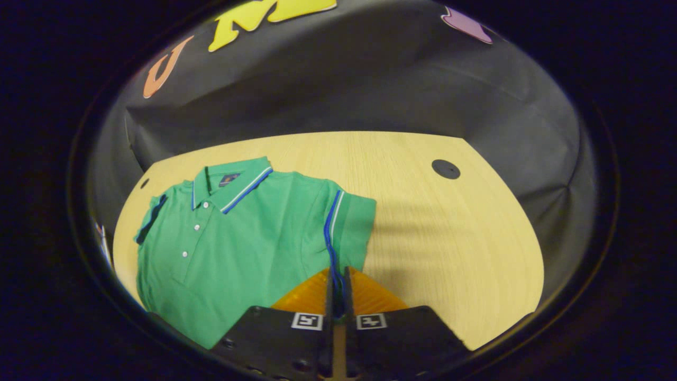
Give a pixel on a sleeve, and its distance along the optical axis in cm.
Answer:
(x=351, y=221), 18.0 cm
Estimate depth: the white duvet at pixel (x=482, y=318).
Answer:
not found
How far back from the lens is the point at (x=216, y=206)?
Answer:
roughly 19.3 cm
